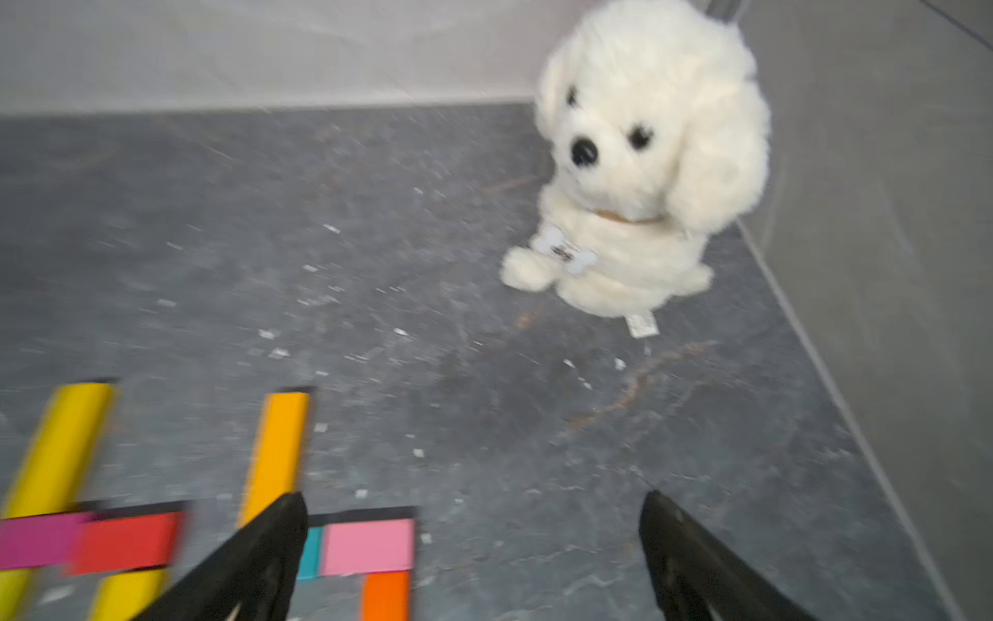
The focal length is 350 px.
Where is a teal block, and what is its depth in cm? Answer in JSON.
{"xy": [312, 570], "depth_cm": 23.9}
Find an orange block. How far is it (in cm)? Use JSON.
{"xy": [388, 587], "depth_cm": 23.8}
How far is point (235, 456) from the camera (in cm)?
28.4
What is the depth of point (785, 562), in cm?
25.7
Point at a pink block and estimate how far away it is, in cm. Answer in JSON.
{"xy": [363, 546], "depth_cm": 24.5}
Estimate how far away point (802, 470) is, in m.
0.287
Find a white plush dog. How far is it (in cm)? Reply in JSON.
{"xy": [653, 111], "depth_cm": 21.2}
